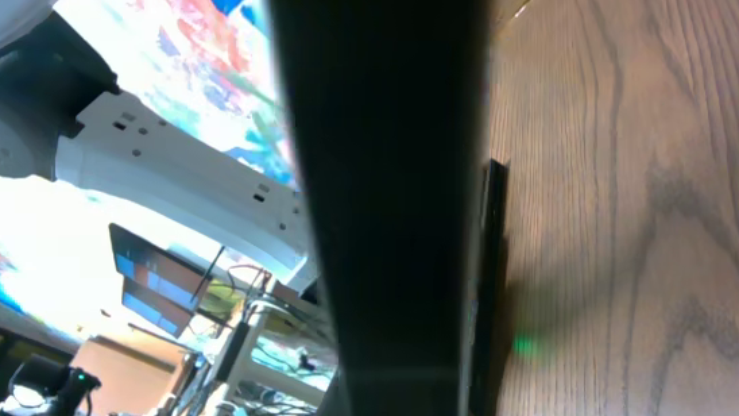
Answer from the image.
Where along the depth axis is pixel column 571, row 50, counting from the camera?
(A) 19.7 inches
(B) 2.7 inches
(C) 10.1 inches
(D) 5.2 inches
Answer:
A
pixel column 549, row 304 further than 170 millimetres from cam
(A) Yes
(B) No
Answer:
A
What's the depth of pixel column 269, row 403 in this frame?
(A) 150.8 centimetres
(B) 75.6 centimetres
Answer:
A
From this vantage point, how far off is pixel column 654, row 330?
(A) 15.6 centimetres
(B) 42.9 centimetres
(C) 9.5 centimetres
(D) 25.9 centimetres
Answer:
D
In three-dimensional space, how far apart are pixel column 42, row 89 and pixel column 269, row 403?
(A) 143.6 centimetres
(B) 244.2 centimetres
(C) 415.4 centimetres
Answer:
A
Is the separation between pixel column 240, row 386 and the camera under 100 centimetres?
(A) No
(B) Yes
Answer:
A
